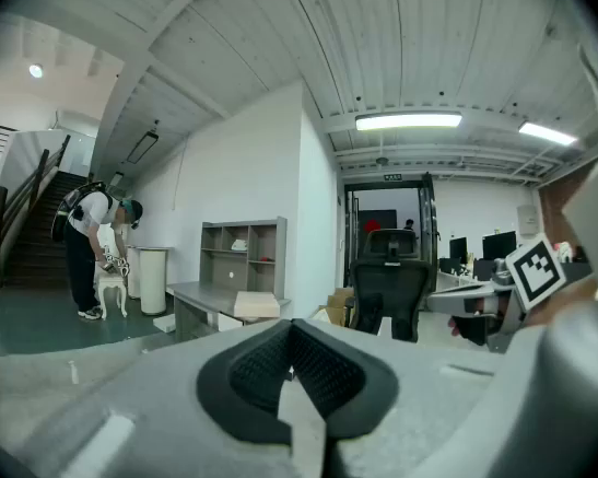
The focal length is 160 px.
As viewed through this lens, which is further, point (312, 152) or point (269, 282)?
point (312, 152)

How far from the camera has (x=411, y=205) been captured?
11.979 ft

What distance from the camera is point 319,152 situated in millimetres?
1776

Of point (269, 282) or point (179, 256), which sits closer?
point (269, 282)

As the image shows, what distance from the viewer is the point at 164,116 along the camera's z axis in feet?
5.309

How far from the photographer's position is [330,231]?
2.190 meters

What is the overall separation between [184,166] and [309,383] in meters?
2.781

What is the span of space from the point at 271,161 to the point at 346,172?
2.469 meters

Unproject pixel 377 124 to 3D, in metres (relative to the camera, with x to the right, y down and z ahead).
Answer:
(0.839, -1.216, 1.464)

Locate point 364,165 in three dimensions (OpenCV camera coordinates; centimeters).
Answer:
(138.4, -154.2, 320.8)

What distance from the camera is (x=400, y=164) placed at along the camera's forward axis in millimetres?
2998

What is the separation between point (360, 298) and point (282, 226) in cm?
74.5

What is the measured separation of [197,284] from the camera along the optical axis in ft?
4.374

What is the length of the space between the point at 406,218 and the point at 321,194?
3062mm

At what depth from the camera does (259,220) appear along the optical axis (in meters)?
1.243

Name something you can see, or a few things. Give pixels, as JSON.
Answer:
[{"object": "person", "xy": [90, 239]}]

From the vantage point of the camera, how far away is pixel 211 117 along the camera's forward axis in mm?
1850

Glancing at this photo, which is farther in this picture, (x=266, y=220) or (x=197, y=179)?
(x=197, y=179)
